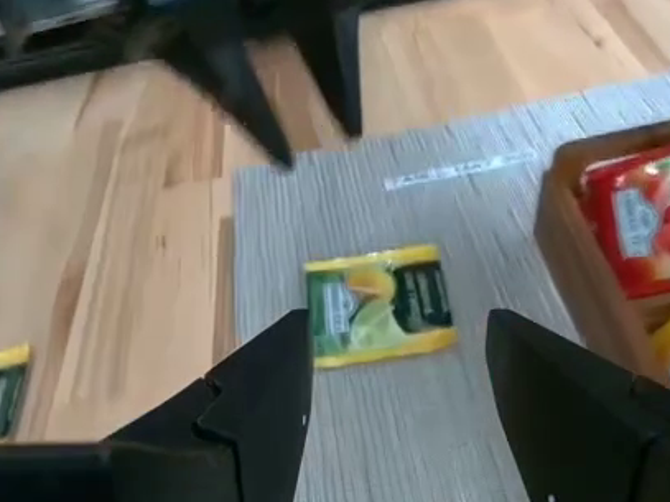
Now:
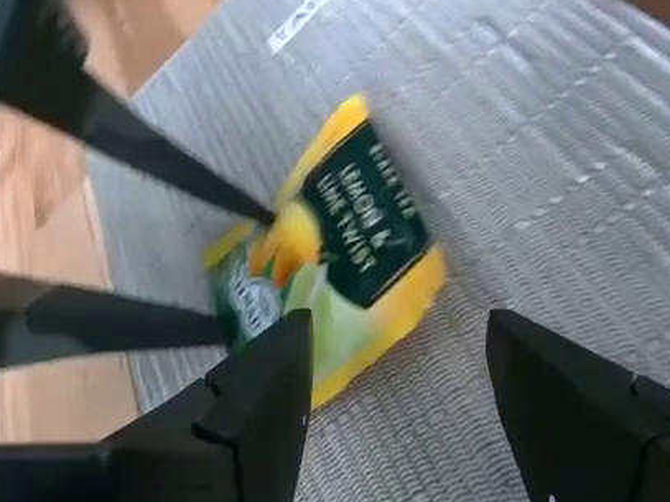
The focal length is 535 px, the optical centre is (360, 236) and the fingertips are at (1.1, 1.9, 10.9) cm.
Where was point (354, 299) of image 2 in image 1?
[403, 327]
